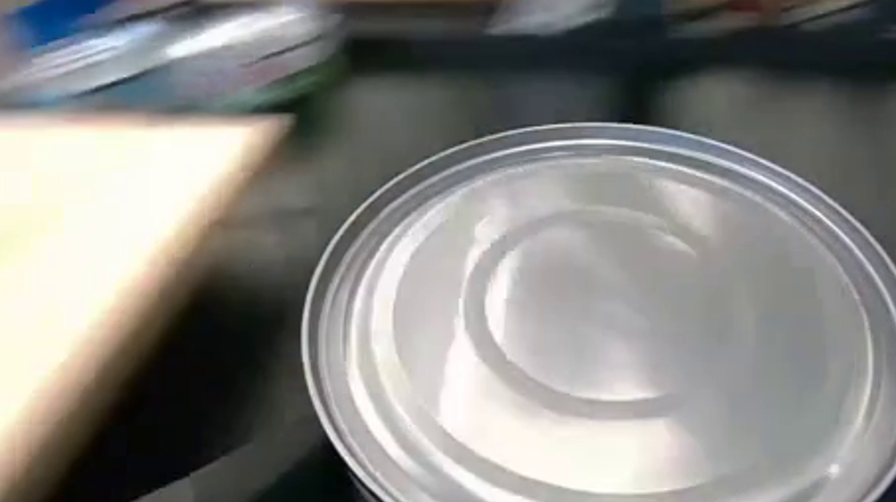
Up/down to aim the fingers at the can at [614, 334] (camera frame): Up
